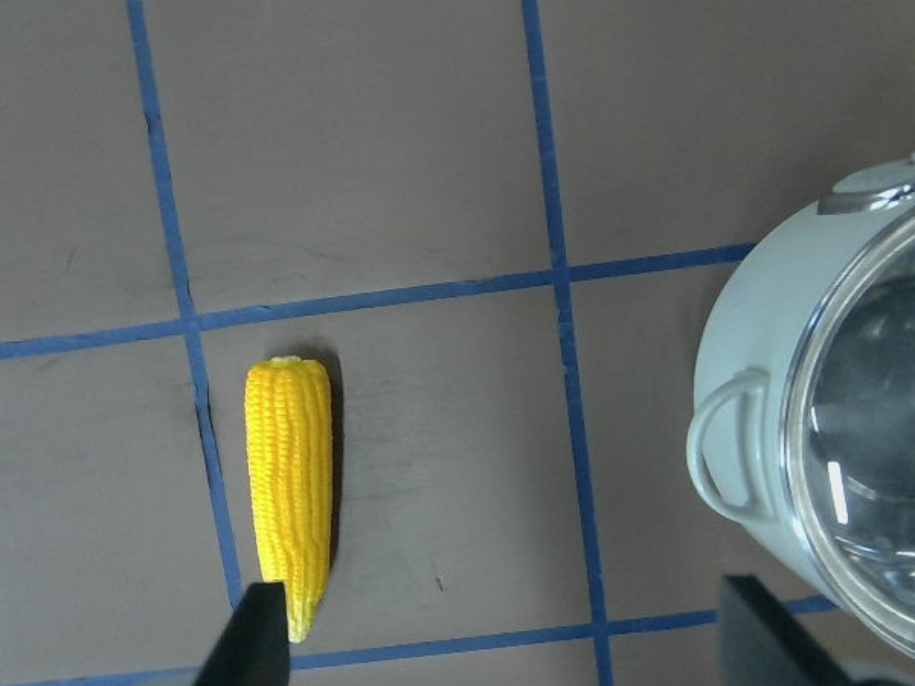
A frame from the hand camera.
Relative to the end effector, the corn near [287, 389] falls on the left.
The up/down offset of the corn near [287, 389] from the tool axis, in the gripper's own frame, is 0.003 m up.
Ignoring sideways offset, the corn near [287, 389] is ahead of the fingertips along the gripper's pointing direction by 0.257 m.
